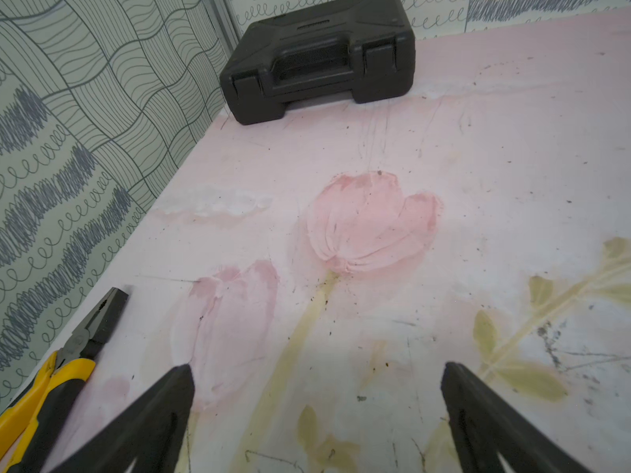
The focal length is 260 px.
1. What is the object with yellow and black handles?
It is a pair of pliers.
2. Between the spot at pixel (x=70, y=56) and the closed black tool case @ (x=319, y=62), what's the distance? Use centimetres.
I'd say 27 cm.
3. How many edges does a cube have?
Twelve edges
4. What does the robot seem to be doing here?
It seems to be working with hand tools on a tabletop, though the exact task isn't clear.
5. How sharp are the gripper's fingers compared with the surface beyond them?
The fingers are blurry, while the surface beyond them is clearer.
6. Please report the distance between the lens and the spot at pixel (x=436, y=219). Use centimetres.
It's about 21 cm away.
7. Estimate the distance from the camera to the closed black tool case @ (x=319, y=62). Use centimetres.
33 cm or so.
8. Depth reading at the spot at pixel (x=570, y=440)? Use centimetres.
Close to 12 cm.
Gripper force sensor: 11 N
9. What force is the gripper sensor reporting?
The gripper force sensor reports 11 N.
